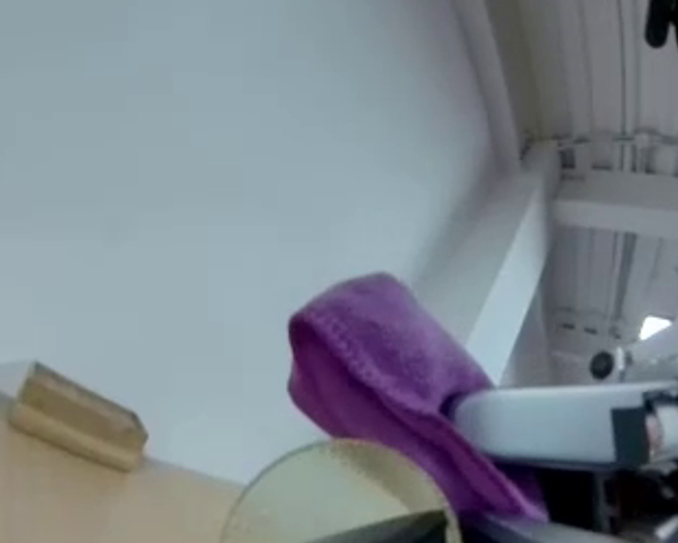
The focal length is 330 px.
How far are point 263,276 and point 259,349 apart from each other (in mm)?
179

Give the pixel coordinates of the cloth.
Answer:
(386, 371)

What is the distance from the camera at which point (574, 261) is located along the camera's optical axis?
2173 millimetres

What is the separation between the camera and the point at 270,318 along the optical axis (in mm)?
848

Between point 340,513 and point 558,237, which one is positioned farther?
point 558,237

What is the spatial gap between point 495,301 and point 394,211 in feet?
1.802

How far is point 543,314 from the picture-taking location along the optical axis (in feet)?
8.545

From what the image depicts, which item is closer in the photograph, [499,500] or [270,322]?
[499,500]

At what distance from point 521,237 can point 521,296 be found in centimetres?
30.4

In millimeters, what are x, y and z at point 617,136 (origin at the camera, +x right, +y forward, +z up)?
(1411, 1371, 826)

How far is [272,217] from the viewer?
0.832 metres

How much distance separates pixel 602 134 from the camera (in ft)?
4.689

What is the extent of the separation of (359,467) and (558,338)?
3.597 meters

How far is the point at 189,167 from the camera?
691mm

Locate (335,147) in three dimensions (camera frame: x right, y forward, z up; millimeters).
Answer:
(-17, 931, 340)

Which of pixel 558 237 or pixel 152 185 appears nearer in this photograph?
pixel 152 185

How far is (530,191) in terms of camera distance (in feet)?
4.749

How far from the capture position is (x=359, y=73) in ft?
3.115
